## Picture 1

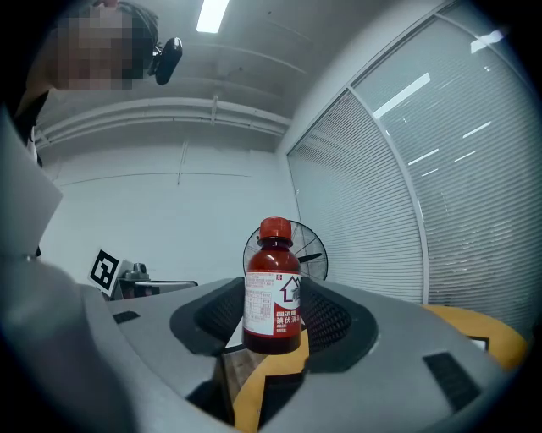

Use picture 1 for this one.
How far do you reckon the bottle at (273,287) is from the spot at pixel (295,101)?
2050mm
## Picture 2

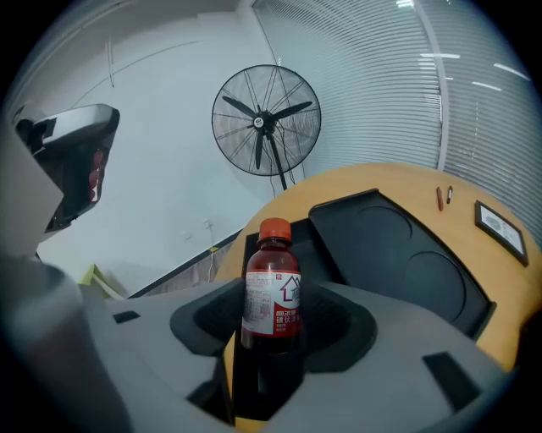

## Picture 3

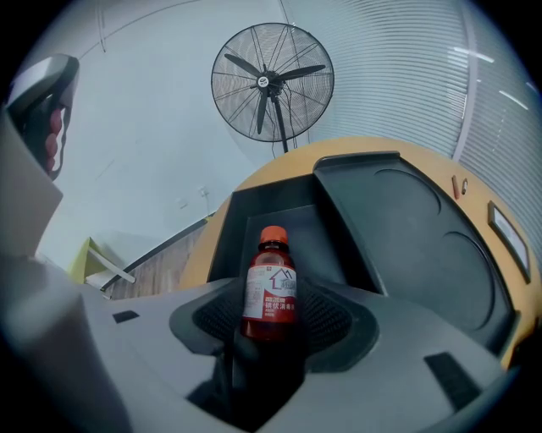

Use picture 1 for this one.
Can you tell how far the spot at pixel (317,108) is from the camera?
1074mm
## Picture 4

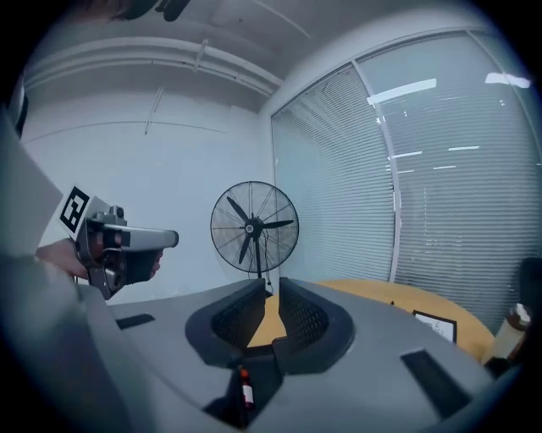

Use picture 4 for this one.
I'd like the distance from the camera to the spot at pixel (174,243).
149mm
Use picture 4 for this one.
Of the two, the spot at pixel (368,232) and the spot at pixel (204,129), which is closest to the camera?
the spot at pixel (368,232)
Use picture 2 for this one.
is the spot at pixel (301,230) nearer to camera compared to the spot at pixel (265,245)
nope
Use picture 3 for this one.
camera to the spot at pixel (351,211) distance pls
108mm
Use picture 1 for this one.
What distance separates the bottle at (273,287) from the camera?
94mm
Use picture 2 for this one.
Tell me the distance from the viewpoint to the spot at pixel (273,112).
712mm
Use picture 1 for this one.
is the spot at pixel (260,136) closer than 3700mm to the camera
yep
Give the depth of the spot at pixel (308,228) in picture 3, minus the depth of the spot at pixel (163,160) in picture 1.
-1053mm
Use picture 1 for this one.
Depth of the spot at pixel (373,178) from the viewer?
720mm
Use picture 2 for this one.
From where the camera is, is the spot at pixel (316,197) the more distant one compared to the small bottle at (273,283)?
yep
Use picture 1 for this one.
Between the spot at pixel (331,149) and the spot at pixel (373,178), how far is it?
472mm
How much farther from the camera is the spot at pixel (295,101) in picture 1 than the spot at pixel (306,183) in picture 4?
292mm
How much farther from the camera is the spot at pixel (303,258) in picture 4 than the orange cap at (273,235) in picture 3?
1027mm
